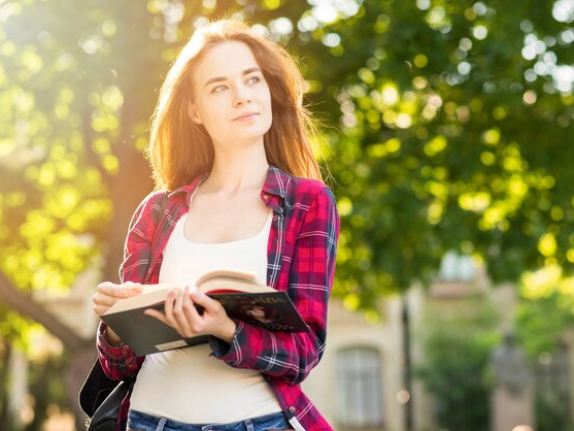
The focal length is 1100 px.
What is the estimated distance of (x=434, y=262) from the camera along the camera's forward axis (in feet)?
40.5

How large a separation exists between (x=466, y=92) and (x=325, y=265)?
8928 mm

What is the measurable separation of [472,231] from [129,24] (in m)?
4.51

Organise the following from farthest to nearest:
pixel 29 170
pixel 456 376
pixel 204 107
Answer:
1. pixel 456 376
2. pixel 29 170
3. pixel 204 107

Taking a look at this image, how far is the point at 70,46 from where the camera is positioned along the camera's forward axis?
33.9 feet

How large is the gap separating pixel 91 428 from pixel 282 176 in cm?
83

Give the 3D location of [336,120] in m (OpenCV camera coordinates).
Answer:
(0.55, -1.06, 12.17)

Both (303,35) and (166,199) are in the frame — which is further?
(303,35)

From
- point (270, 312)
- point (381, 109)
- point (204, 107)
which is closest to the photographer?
point (270, 312)

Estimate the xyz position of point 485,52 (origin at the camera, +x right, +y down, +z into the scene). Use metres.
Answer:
(1.99, -1.63, 10.97)

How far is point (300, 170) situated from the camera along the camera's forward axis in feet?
10.4

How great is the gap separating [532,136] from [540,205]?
3.03 feet

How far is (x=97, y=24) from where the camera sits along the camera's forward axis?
10.5 meters

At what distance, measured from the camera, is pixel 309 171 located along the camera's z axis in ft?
10.5

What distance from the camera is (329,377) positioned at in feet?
108

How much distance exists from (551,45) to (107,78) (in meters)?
4.62

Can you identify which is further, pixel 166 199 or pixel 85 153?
pixel 85 153

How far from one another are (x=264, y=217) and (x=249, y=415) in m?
0.52

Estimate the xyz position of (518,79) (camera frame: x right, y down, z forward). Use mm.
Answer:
(2419, -1414, 11441)

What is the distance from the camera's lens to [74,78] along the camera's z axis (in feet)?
34.2

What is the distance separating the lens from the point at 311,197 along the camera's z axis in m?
2.90

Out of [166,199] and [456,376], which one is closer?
[166,199]

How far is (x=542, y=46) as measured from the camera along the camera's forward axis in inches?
451
